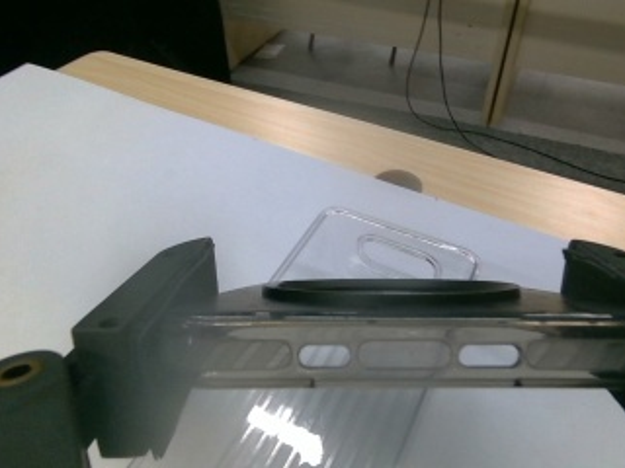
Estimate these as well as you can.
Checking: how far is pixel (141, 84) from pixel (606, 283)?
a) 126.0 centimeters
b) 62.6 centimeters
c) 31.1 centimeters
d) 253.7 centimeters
b) 62.6 centimeters
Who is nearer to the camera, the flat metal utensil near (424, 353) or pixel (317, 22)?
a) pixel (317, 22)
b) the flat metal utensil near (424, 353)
b) the flat metal utensil near (424, 353)
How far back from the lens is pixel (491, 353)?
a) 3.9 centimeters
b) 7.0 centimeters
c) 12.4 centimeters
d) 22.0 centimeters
b) 7.0 centimeters
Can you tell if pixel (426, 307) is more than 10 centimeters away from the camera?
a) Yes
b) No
b) No
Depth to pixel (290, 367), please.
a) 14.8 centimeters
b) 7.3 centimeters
b) 7.3 centimeters
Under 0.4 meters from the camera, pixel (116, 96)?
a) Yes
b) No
b) No
